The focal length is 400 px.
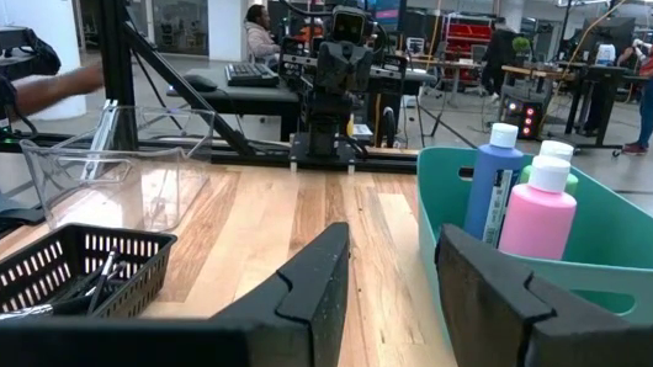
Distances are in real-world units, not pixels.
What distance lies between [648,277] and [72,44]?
176.51 inches

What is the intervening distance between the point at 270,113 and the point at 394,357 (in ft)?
3.014

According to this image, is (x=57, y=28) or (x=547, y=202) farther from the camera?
(x=57, y=28)

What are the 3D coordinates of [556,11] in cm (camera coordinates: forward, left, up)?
(478.6, -292.8, 219.0)

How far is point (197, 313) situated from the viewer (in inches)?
14.57

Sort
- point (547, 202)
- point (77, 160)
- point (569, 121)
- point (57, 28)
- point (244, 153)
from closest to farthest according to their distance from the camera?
point (547, 202), point (77, 160), point (244, 153), point (57, 28), point (569, 121)

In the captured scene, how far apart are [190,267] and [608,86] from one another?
4.835 m

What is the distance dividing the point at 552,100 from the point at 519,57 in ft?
2.509

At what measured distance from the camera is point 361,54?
21.63 inches

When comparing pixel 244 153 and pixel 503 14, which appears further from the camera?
pixel 503 14

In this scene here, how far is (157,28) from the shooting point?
4669 mm

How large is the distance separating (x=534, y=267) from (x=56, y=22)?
4448mm

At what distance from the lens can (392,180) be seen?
731mm

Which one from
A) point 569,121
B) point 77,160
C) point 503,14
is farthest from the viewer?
point 503,14

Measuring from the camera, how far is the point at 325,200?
24.70 inches

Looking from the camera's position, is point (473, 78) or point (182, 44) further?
point (473, 78)

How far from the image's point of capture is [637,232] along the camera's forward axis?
1.110 ft

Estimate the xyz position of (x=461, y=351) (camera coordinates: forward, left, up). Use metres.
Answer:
(0.084, -0.029, -0.036)

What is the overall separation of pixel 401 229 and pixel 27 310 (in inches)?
15.94

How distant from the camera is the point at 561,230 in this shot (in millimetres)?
295

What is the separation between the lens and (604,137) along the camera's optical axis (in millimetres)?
4354

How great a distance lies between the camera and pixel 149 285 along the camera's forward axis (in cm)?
36.1

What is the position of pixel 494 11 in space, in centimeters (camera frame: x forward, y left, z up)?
(487.3, -215.2, 219.9)
